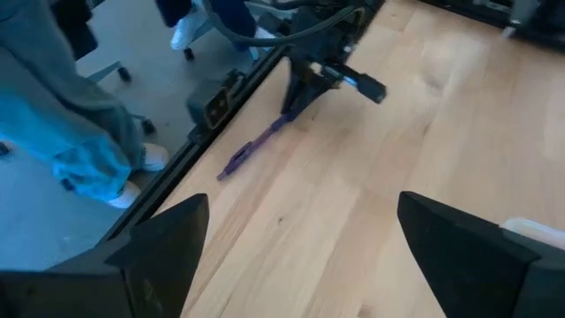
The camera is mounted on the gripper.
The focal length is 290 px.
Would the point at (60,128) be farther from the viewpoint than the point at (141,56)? no
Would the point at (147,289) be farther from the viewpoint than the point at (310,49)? no
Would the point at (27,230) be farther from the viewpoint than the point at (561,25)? yes
